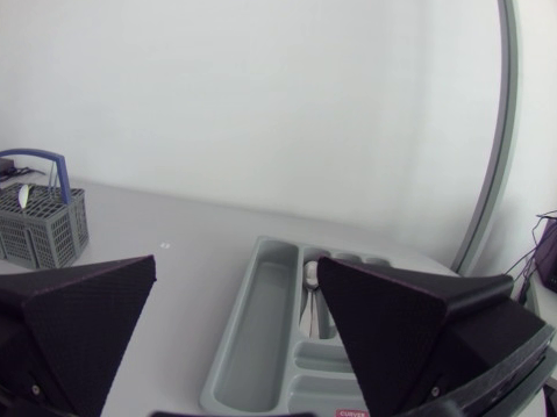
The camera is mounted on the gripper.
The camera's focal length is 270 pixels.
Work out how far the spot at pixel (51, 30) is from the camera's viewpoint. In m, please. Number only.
0.528

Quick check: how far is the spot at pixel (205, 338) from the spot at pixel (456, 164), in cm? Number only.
87.4

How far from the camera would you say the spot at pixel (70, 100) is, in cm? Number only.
64.8

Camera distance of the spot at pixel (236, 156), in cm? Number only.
73.7

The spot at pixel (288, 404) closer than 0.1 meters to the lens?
No

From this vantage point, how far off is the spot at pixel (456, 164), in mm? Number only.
738

